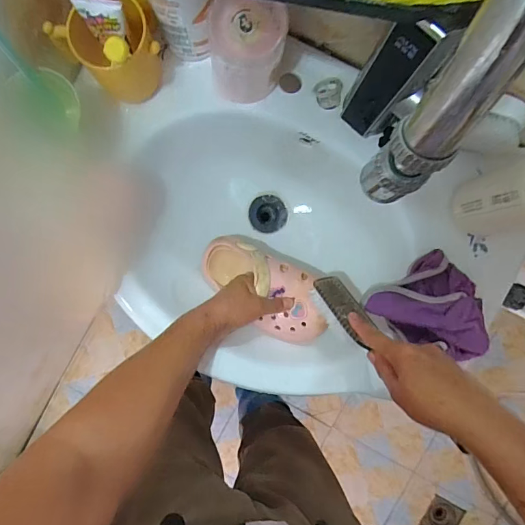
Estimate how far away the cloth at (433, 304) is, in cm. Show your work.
Edge pixels: (403, 277), (481, 356)
Real size ~ 13.2 cm
Apparent size = sqrt((481 - 403)**2 + (356 - 277)**2) = 111 px
Focal length ~ 400 px
Distance = focal length * real size / apparent size = 400 * 13.2 / 111 = 47.6 cm
